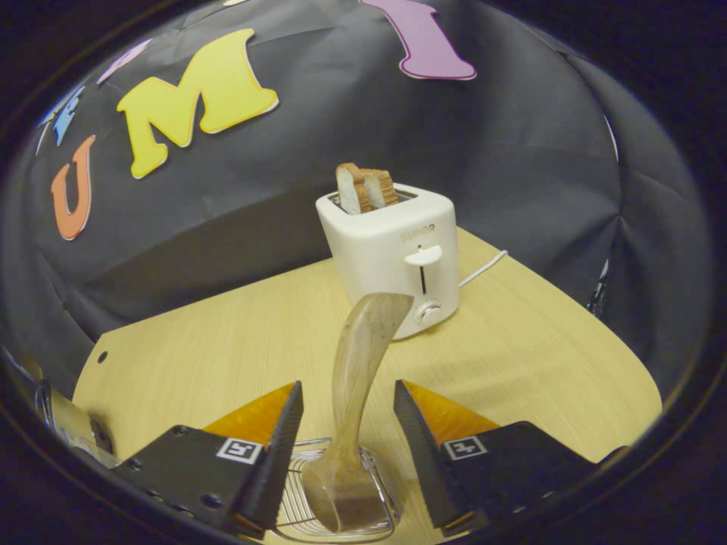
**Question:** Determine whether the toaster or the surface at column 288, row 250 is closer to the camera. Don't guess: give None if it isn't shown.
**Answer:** The toaster is closer to the camera.

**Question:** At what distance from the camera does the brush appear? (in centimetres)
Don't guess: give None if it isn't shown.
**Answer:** None

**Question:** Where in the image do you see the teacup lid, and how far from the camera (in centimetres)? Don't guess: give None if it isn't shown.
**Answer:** None

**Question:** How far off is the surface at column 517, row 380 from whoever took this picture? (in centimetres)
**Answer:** That's 20.4 cm.

